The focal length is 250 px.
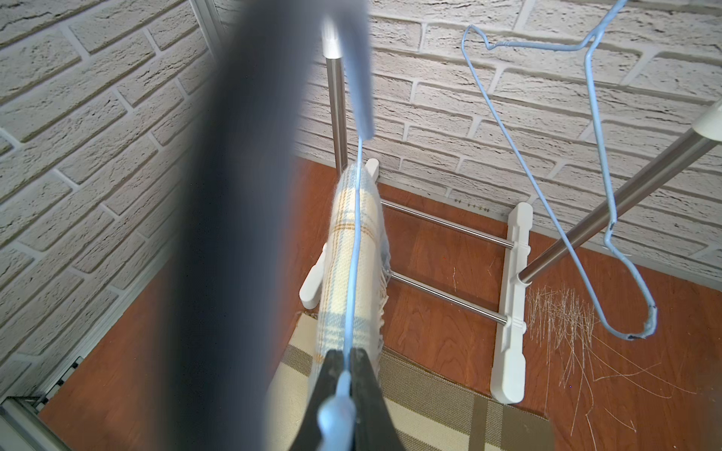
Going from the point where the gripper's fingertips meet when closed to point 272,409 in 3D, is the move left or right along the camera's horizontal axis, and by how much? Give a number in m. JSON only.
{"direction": "left", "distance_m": 0.129}

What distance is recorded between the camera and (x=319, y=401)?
66mm

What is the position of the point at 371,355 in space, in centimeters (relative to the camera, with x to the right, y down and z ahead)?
(0.9, 4.8, 9.8)

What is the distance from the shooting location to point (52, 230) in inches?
17.35

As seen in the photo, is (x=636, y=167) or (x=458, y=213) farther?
(x=458, y=213)

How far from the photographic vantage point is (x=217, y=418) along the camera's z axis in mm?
427

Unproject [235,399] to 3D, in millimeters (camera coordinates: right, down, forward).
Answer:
(-195, 289, 441)

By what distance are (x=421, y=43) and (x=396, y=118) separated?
14.8 cm

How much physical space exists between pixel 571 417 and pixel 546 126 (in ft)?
1.507

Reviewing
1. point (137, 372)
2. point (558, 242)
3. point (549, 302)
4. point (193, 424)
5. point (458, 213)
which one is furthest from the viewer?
point (458, 213)

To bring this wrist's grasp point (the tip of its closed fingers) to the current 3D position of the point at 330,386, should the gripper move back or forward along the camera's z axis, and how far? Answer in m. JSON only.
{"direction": "back", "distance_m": 0.025}

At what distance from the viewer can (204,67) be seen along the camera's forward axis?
2.001ft

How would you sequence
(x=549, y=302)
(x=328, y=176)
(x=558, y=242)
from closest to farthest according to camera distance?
(x=558, y=242), (x=549, y=302), (x=328, y=176)

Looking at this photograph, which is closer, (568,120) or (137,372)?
(568,120)

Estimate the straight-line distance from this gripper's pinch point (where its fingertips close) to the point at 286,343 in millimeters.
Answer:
444

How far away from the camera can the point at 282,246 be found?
60.4 cm

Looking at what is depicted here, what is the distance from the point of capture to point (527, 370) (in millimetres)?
449

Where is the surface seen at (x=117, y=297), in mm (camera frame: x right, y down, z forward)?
(-523, 161, 574)

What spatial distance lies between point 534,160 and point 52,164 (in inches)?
34.20

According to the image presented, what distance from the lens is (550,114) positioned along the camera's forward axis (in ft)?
1.448

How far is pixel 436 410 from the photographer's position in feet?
1.380

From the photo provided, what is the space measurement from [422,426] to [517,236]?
0.394 m

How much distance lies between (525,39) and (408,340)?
0.504 meters

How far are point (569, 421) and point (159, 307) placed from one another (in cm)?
77.6

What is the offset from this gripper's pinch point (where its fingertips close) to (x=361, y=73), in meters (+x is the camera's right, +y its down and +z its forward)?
(0.006, -0.120, 0.032)

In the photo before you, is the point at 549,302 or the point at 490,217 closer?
the point at 549,302

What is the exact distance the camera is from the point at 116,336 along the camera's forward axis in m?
0.504
